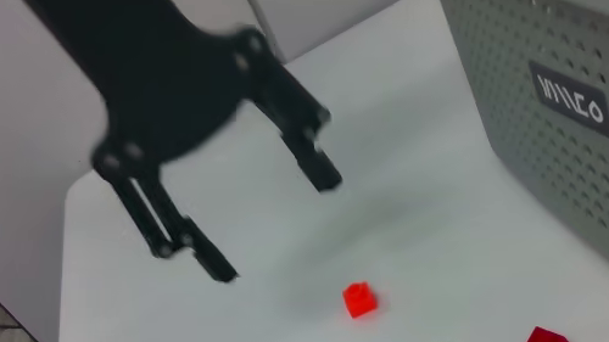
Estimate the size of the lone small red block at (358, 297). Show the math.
Physical span ≈ 1.9 cm
Opposite edges: (351, 283), (366, 313)
Apparent span = √((366 − 351)² + (313 − 283)²) = 34 px
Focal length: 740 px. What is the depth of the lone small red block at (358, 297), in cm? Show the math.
Distance from the camera = focal length × physical span / apparent span = 740 × 1.9 / 34 = 41.4 cm
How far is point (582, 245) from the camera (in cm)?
38.0
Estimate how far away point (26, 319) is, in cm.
84.0
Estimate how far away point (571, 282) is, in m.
0.366
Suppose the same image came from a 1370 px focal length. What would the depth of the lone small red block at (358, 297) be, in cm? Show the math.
Distance from the camera = focal length × physical span / apparent span = 1370 × 1.9 / 34 = 76.6 cm
